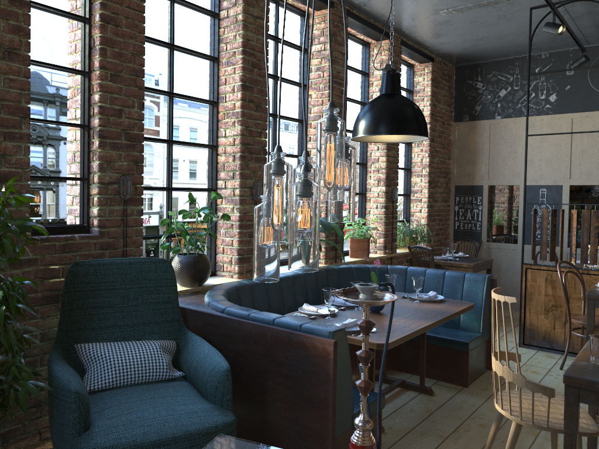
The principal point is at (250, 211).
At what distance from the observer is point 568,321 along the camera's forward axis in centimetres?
441

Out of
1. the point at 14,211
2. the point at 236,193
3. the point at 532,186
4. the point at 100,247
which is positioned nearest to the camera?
the point at 14,211

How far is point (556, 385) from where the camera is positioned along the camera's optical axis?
4051mm

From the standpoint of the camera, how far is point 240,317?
9.18ft

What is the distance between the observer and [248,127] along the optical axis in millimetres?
3940

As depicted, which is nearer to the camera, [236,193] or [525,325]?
[236,193]

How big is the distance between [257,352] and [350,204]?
1459mm

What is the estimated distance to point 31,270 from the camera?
2.68 m

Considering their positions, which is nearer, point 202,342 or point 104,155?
point 202,342

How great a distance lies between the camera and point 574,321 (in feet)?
14.3

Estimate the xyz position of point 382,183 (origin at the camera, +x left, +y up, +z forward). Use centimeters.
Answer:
(-147, 31, 576)

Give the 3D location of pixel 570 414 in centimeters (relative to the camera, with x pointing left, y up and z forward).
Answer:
(-135, -85, 217)

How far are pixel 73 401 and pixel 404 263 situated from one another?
4.85 m

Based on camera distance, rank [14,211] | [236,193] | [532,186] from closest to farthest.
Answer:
1. [14,211]
2. [236,193]
3. [532,186]

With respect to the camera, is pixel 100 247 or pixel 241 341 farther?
pixel 100 247

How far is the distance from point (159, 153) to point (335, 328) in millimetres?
1864

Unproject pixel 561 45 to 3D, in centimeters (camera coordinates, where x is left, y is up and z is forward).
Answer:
(-374, 199, 619)

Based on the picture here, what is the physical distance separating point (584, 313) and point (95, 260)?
4.23 m

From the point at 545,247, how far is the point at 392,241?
1.53 meters

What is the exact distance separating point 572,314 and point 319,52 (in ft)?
11.2

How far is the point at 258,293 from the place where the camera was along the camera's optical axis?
3.80 metres

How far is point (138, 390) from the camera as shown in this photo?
2463 mm

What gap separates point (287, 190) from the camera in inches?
54.5
